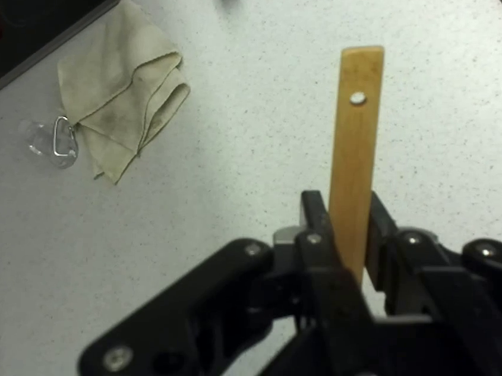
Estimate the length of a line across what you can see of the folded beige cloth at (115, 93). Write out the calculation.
Physical size ≈ 14.6 cm
Edge pixels: (80, 129), (170, 40)
Size in pixels = √((170 - 80)² + (129 - 40)²) = 127 px
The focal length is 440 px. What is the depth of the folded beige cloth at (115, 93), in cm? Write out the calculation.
Depth = focal length × physical size / size in pixels = 440 × 14.6 / 127 = 50.6 cm
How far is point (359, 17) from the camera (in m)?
0.374
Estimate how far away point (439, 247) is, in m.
0.126
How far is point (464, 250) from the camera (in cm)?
12.2
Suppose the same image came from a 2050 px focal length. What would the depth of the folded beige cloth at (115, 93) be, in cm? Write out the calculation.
Depth = focal length × physical size / size in pixels = 2050 × 14.6 / 127 = 235.7 cm
